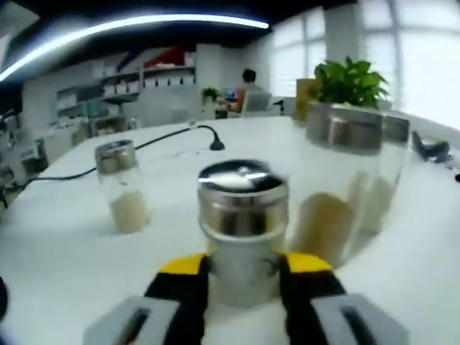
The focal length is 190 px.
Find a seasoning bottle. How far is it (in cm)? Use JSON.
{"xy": [242, 228], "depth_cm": 7.2}
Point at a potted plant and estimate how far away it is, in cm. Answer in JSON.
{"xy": [348, 83], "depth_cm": 65.8}
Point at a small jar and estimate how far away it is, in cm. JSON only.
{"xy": [121, 183], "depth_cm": 14.6}
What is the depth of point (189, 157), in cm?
39.1
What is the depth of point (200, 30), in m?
3.81
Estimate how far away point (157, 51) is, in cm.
379.7
